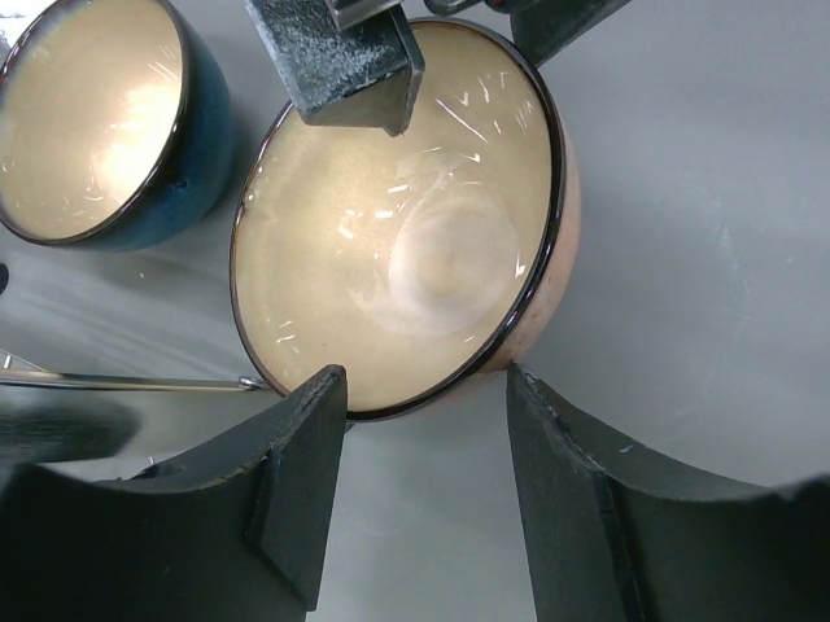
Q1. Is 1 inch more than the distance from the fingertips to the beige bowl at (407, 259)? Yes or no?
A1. No.

